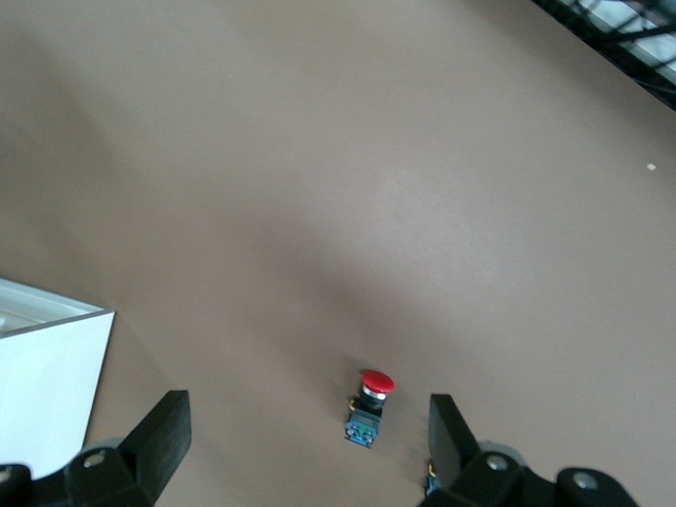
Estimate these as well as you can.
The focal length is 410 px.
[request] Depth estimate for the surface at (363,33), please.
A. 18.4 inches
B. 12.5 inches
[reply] A
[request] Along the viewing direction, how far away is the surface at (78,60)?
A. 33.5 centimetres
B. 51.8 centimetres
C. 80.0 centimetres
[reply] B
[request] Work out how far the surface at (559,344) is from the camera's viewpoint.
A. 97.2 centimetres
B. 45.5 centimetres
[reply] B
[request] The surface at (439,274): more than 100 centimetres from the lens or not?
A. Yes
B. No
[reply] B
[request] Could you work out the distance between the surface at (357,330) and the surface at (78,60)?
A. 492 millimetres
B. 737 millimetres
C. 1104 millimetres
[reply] A
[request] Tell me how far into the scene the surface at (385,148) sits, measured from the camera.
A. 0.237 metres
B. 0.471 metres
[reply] B
